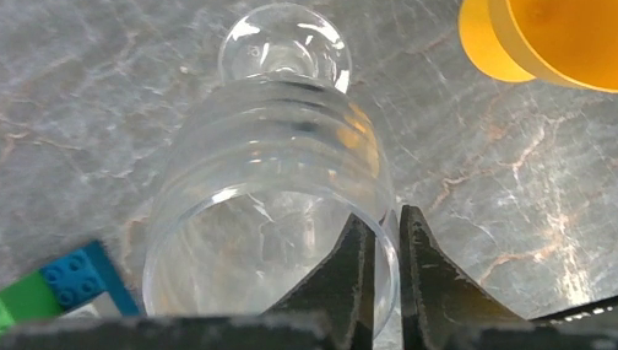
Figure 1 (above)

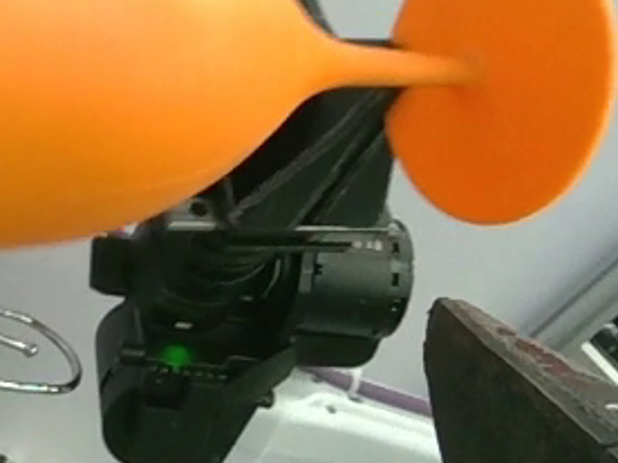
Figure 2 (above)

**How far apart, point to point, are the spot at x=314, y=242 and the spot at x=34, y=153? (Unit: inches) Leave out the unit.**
7.6

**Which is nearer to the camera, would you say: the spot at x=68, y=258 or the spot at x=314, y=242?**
spot at x=314, y=242

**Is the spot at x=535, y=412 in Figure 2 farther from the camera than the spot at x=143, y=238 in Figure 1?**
no

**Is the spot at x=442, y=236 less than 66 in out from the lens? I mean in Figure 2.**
yes

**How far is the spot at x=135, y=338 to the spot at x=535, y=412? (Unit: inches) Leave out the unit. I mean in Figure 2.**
13.4

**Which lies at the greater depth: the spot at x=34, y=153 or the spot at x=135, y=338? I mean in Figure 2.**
spot at x=135, y=338

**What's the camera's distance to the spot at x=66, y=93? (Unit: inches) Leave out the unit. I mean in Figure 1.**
14.7

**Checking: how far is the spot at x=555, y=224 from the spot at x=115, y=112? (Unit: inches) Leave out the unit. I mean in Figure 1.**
11.9

